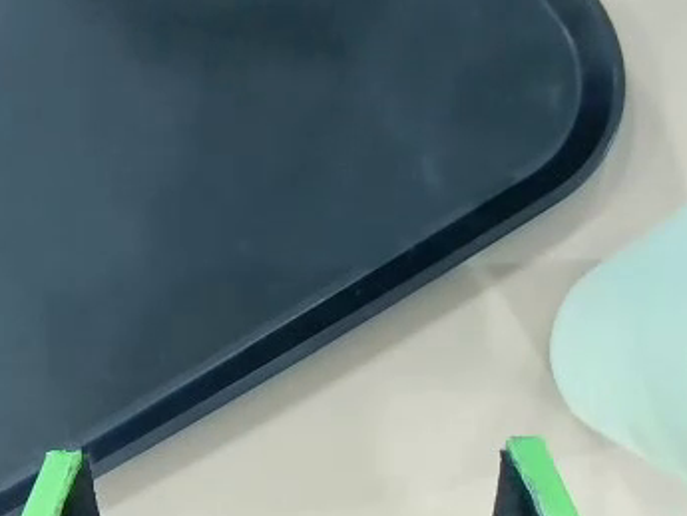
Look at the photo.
Compute the norm of the vector from the spot at column 650, row 451 to the spot at column 249, row 429. In inches, please.
=> roughly 5.6 inches
Now find how far the spot at column 620, row 218 is from the spot at column 180, row 347. In inches, please.
=> roughly 6.6 inches
What distance is the spot at column 180, row 347 from the camera at? In inches, please.
=> roughly 10.0 inches
In this image, is the spot at column 536, row 250 over 5.6 inches away from the camera? True or false?
=> true
Please determine whether the spot at column 650, row 451 is closer to the camera than the spot at column 319, row 220. True or false?
=> true
The spot at column 620, row 218 — depth? In inches, please.
=> roughly 10.0 inches
For this image, determine the depth of the spot at column 598, row 259. In inches, please.
=> roughly 10.0 inches
How far does the spot at column 249, row 429 lie from the point of view of this shot? In inches, please.
=> roughly 9.9 inches
